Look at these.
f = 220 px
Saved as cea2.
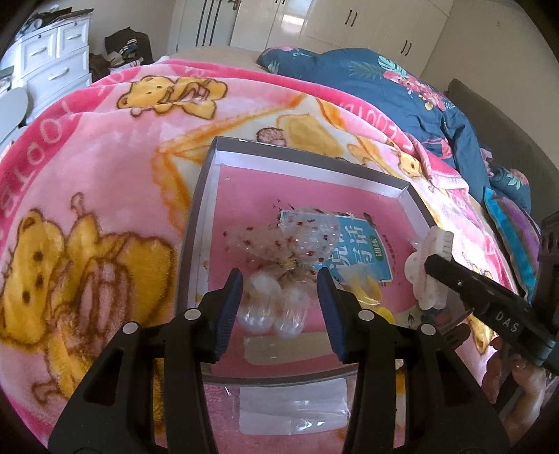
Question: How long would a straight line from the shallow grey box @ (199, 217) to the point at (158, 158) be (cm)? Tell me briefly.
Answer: roughly 11.9 centimeters

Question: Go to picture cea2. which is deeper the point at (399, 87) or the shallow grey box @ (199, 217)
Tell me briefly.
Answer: Probably the point at (399, 87).

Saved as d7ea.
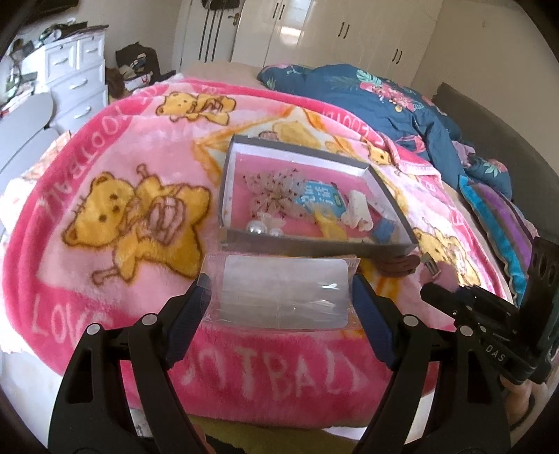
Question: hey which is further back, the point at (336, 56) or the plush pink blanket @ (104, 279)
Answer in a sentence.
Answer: It's the point at (336, 56).

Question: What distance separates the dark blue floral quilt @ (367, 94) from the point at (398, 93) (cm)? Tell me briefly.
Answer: Straight line: 14.7 centimeters.

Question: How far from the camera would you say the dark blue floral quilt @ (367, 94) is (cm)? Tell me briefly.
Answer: 60.2 centimeters.

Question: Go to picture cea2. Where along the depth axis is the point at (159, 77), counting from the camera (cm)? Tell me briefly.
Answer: About 32.6 centimeters from the camera.

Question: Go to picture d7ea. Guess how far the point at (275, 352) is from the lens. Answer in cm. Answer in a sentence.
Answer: That's 17.7 centimeters.

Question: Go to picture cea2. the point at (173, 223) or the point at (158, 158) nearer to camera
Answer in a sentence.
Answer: The point at (173, 223) is nearer the lens.

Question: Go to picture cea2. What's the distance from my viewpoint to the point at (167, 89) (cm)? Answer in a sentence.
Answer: I'd estimate 31.0 centimeters.

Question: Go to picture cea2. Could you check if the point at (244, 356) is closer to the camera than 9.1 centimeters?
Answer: No

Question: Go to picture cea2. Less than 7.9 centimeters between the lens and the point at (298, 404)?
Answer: No

